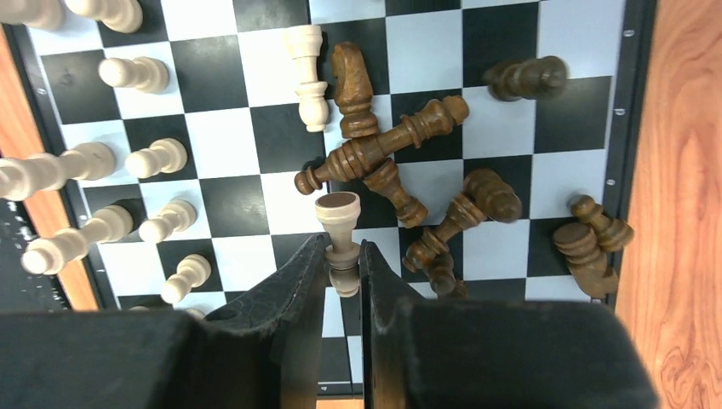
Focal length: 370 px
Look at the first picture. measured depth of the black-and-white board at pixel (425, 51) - 15.6 cm.
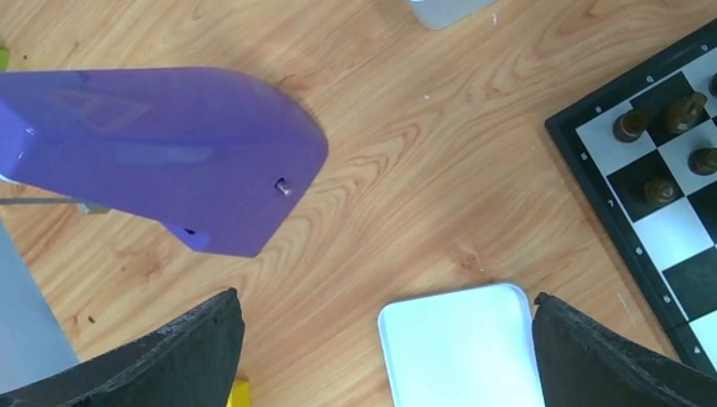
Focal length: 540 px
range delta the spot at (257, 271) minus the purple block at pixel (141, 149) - 14.7 cm.
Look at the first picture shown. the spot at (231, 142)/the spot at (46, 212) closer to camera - The spot at (231, 142).
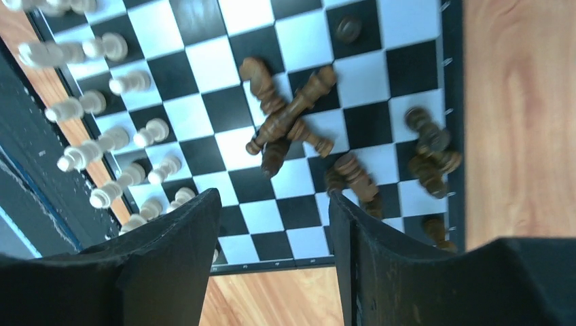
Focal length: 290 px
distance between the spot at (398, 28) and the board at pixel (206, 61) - 12.5 cm.
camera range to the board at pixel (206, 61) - 20.0 cm.
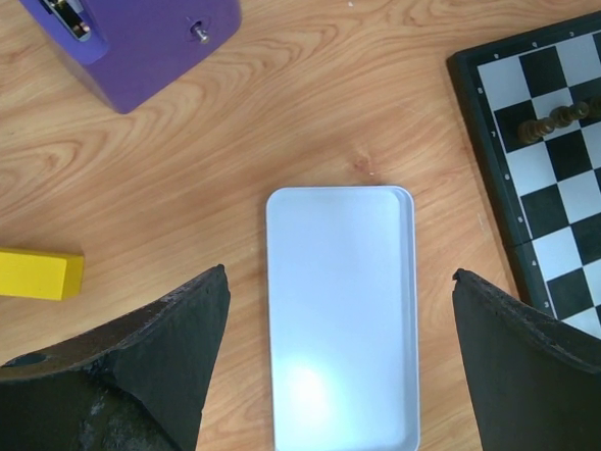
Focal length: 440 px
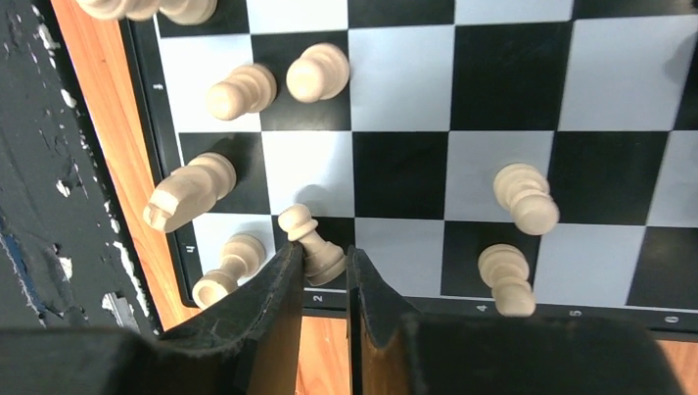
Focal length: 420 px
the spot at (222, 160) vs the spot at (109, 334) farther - The spot at (222, 160).
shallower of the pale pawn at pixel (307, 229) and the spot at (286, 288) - The spot at (286, 288).
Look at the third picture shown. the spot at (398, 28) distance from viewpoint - 17.5 cm.
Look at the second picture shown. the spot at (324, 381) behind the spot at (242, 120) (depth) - 7.0 cm.
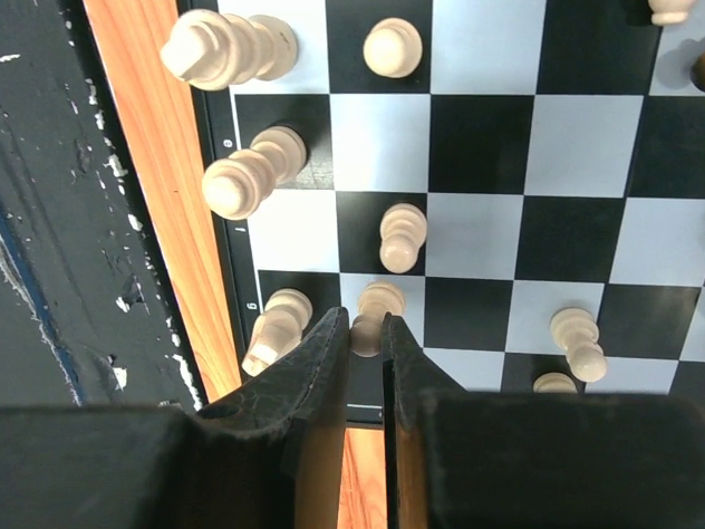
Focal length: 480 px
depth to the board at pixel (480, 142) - 14.9 cm.
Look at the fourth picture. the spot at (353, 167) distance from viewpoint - 30.7 cm.
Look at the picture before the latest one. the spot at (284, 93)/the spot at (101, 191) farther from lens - The spot at (101, 191).
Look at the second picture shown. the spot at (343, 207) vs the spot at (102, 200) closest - The spot at (102, 200).
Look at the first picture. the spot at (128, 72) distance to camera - 14.4 cm.
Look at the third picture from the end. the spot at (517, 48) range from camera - 29.9 cm.
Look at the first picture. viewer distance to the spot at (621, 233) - 15.9 cm.
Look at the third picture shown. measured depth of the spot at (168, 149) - 23.3 cm.
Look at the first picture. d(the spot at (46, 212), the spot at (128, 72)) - 12.6 cm.
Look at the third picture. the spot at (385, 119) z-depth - 19.9 cm.
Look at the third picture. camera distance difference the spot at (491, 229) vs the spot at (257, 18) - 5.5 cm.
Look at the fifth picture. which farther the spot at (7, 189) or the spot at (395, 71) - The spot at (7, 189).
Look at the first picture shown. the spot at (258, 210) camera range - 18.3 cm.
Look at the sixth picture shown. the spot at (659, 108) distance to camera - 13.6 cm.
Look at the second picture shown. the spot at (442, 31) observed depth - 35.9 cm.
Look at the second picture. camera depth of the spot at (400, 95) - 36.8 cm.
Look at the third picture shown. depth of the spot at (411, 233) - 23.3 cm.
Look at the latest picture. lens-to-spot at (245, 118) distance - 15.9 cm.
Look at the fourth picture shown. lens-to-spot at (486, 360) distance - 11.2 cm.
